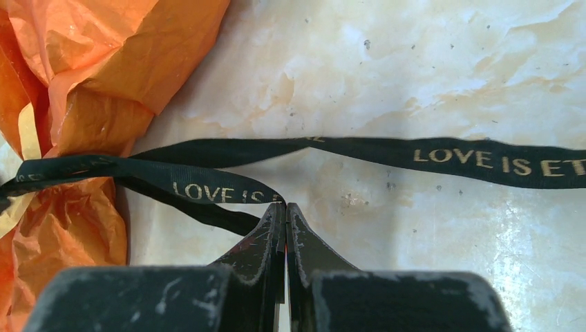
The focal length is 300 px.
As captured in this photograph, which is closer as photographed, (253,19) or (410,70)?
(410,70)

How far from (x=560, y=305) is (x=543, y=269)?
0.02 meters

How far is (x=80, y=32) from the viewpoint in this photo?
14.7cm

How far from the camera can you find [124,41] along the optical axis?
0.480ft

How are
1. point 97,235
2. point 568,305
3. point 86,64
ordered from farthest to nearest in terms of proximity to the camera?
point 97,235
point 86,64
point 568,305

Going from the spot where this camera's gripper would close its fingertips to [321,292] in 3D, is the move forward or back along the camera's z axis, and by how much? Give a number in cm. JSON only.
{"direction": "back", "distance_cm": 11.7}

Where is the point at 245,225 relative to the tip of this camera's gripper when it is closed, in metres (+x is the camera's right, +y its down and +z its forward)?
(-0.027, 0.016, 0.043)

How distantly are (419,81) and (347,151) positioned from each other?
0.176 ft

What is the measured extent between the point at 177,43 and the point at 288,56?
0.221 feet

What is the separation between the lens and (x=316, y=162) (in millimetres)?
181

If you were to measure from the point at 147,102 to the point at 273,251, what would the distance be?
14.3 centimetres

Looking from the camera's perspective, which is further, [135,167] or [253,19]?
[253,19]

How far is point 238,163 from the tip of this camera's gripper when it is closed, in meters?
0.06

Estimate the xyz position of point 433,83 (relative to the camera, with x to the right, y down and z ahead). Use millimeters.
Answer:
(75, -45, 158)

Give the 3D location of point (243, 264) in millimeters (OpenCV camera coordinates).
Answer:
(-13, 24, 75)

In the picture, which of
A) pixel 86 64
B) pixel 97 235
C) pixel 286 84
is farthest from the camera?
pixel 97 235

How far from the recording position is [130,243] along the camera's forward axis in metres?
0.24

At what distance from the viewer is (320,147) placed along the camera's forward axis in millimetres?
180

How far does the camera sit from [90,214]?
0.22 metres

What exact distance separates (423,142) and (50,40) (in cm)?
19.6

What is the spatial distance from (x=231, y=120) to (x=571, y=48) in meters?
0.19

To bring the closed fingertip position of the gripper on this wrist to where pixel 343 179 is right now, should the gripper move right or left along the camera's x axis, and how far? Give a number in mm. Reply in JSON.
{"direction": "right", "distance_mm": 33}

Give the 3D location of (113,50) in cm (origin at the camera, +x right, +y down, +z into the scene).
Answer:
(-8.9, -5.8, 14.7)

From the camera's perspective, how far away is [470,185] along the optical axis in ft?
0.48

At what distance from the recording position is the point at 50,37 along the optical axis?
0.479 ft

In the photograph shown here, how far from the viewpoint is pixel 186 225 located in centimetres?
21.6

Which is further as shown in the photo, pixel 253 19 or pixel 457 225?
pixel 253 19
